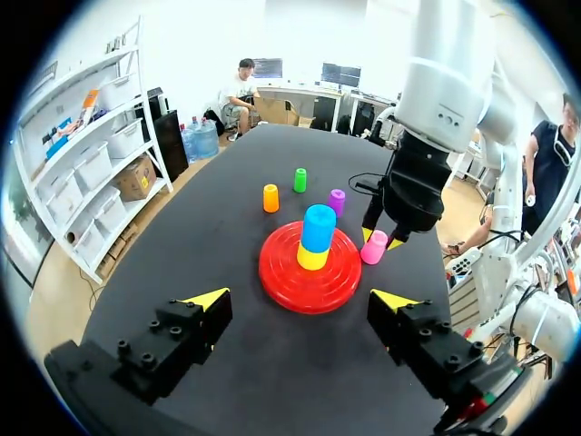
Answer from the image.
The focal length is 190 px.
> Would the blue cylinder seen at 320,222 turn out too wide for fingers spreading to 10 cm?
No.
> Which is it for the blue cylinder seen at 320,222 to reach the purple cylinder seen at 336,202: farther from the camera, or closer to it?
farther
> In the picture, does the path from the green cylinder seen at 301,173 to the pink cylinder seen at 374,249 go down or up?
down
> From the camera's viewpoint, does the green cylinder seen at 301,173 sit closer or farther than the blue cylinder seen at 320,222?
farther
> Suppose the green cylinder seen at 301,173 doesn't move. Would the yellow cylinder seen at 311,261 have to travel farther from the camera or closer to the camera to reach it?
farther
